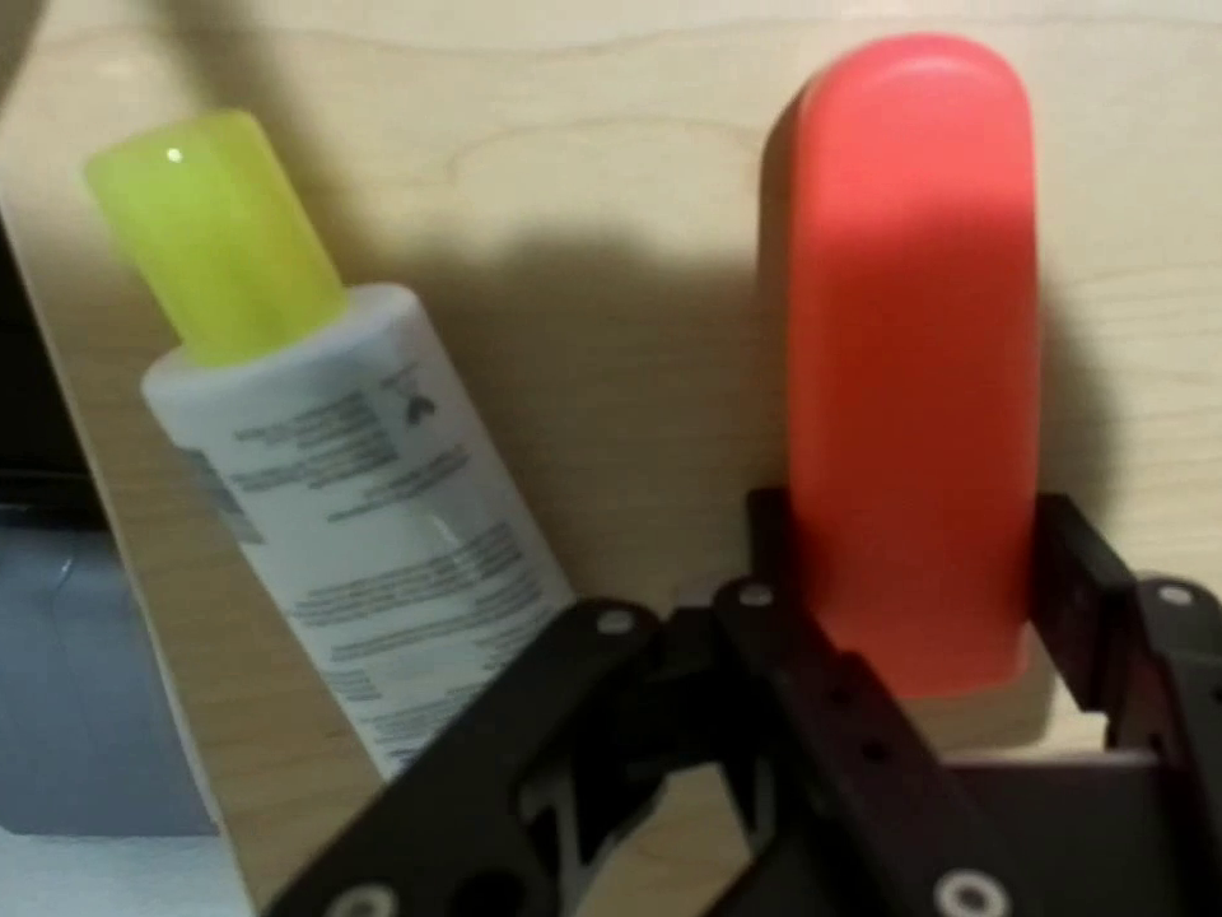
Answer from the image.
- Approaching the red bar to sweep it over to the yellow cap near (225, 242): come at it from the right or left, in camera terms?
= right
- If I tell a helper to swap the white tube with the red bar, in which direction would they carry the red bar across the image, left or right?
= left
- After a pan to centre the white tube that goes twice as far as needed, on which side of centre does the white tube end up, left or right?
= right
